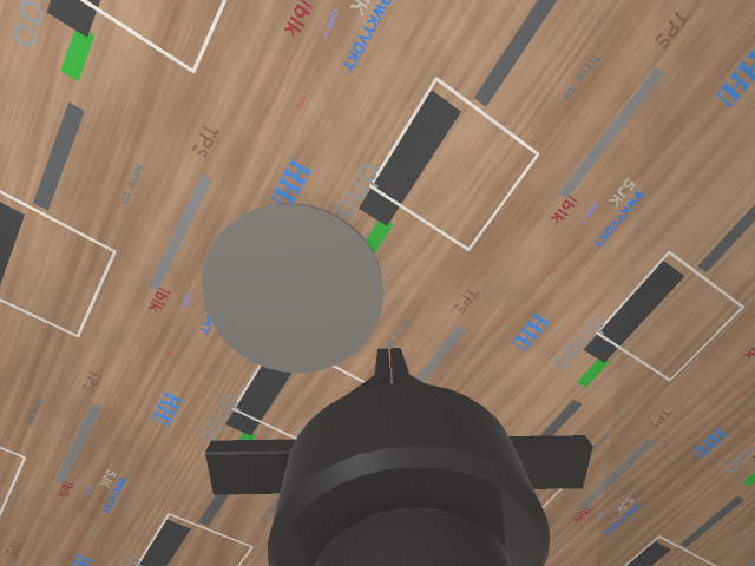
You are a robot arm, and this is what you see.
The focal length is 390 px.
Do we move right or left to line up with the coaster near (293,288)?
Left.
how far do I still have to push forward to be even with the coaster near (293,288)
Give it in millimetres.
43 millimetres.
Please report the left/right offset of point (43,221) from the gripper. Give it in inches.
Left: 7.2 inches.
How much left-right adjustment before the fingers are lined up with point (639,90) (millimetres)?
Right: 128 millimetres.
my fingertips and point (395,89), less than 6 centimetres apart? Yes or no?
No.
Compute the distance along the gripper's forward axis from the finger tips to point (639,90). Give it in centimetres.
5.1 centimetres.
